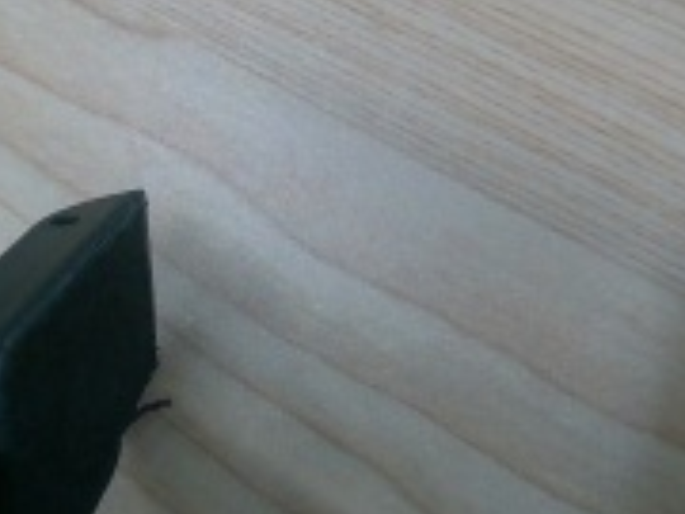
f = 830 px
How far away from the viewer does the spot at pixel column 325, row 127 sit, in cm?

Around 12.0 centimeters.

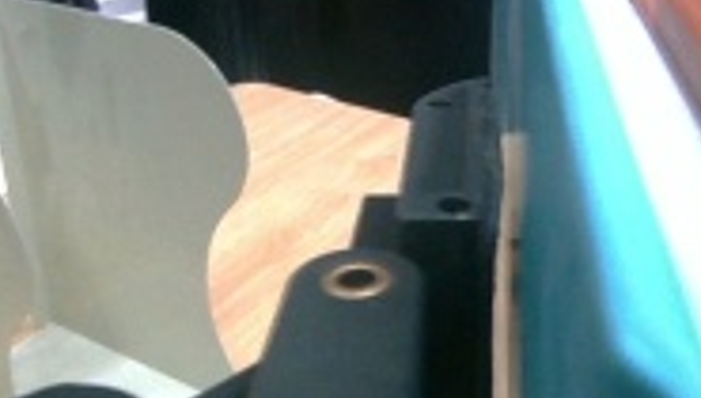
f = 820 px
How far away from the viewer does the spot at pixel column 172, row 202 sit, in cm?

Around 35.4 centimeters.

